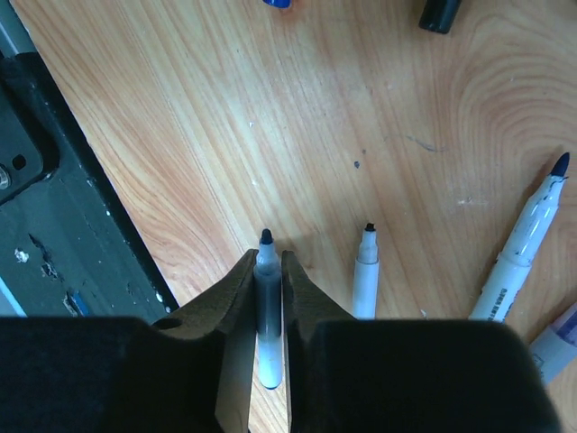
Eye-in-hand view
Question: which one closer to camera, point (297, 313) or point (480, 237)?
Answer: point (297, 313)

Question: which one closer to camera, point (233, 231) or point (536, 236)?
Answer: point (536, 236)

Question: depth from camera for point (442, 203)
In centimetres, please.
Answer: 12.2

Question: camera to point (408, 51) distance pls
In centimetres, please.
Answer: 11.0

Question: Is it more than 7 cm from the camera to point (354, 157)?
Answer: yes

